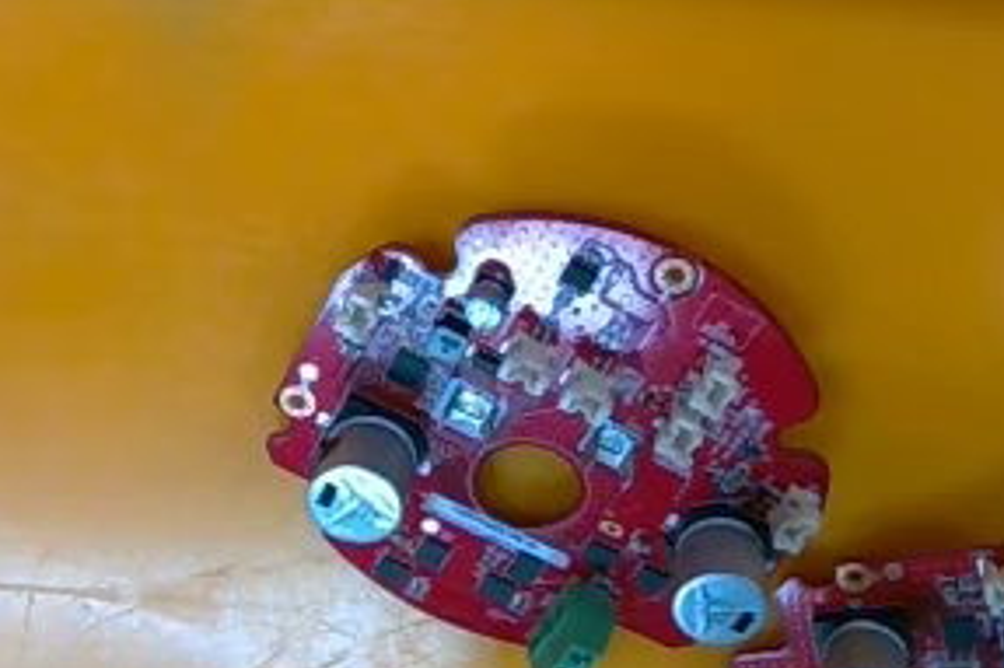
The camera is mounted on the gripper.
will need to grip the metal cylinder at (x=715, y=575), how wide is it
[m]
0.015

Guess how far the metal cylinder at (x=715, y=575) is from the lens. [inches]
9.0

